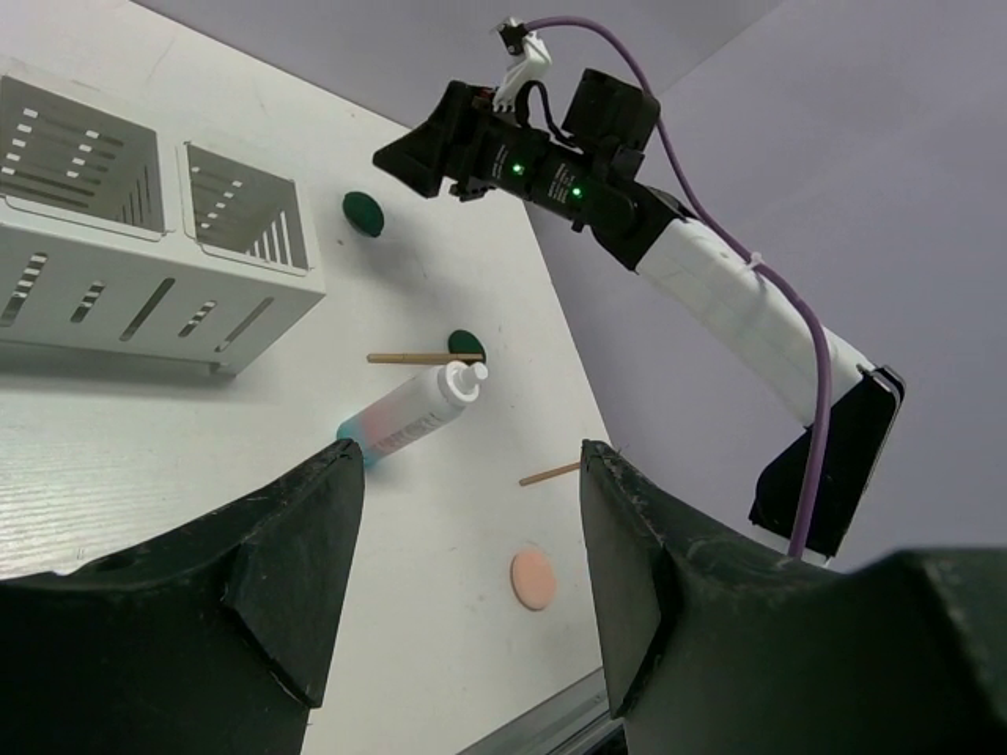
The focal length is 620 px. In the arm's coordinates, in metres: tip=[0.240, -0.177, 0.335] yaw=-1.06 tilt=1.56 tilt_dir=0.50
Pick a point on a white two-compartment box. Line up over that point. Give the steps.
White two-compartment box: pixel (154, 239)
Where the gripper would land: (44, 673)
Error right in the image ≈ -0.062 m, after correcting for the viewing angle (in raw pixels, the point is right of the landing spot)
Error up in the image ≈ 0.186 m
Image right, in the arm's axes = (cos(yaw), sin(yaw)) = (cos(-1.06), sin(-1.06)) = (0.489, -0.872)
Image up, in the arm's axes = (-sin(yaw), cos(yaw)) = (0.872, 0.489)
Move = error right × image right + error up × image up = -0.062 × (0.489, -0.872) + 0.186 × (0.872, 0.489) = (0.132, 0.145) m
Target = tip + move = (0.240, -0.177) + (0.132, 0.145) = (0.372, -0.032) m
Length of the move = √(0.132² + 0.145²) = 0.196 m
Lined up before moving (within 0.02 m)? 0.196 ≥ 0.02, so no
